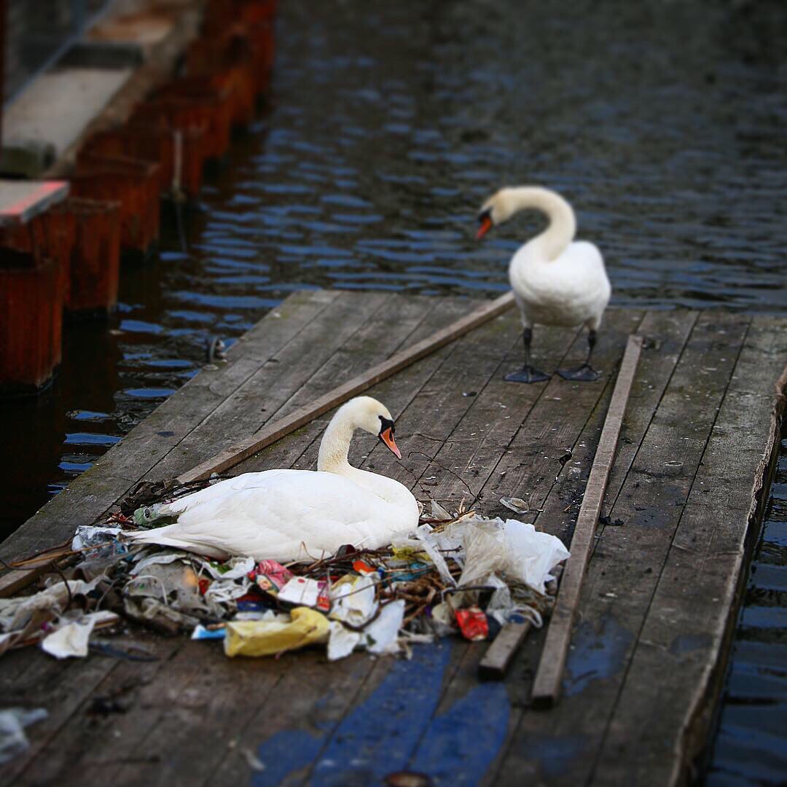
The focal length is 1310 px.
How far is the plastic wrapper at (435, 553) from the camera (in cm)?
569.5
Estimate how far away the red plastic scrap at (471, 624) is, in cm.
538.3
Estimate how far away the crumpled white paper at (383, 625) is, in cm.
534.8
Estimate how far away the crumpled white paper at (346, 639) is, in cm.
527.7
